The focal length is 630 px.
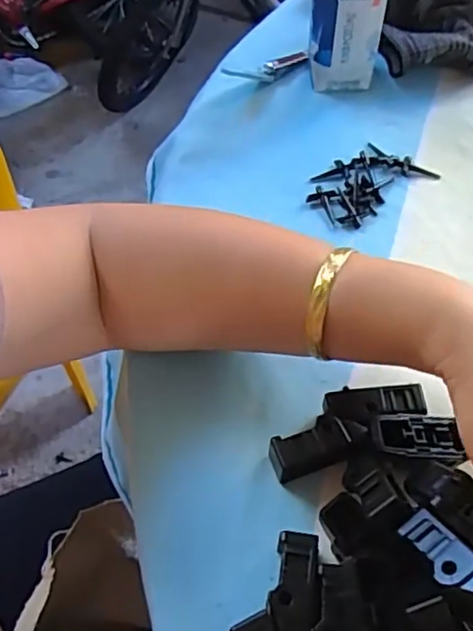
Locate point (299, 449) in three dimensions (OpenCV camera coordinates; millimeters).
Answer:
(30, 65, 308)

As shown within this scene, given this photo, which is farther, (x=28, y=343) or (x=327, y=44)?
(x=327, y=44)

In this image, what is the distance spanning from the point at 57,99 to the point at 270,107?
63.00 inches

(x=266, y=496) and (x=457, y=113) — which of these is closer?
(x=266, y=496)

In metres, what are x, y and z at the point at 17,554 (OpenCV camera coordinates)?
(-0.204, 0.222, 0.591)

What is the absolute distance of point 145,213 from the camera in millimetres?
326

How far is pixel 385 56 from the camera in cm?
51.9

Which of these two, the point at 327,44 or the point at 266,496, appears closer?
the point at 266,496

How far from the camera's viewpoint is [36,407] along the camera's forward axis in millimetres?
1254

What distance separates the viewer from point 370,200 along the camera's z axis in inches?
16.69

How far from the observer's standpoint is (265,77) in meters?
0.505

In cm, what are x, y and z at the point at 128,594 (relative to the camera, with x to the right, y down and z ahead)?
(-8.4, 21.7, 49.7)

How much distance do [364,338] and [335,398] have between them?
58 millimetres

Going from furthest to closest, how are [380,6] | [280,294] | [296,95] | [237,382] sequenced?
1. [296,95]
2. [380,6]
3. [237,382]
4. [280,294]

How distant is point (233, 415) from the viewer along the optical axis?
0.336 m

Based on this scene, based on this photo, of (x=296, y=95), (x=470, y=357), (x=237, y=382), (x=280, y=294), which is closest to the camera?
(x=470, y=357)

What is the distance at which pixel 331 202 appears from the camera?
0.425 meters

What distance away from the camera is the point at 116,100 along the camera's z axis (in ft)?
5.890

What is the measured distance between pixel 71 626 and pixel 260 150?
39.5 centimetres

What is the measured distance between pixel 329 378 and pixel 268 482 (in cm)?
6.8

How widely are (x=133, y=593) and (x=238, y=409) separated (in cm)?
24.4

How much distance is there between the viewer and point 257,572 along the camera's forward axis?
0.294 m

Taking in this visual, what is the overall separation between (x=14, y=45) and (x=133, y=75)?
0.362 metres
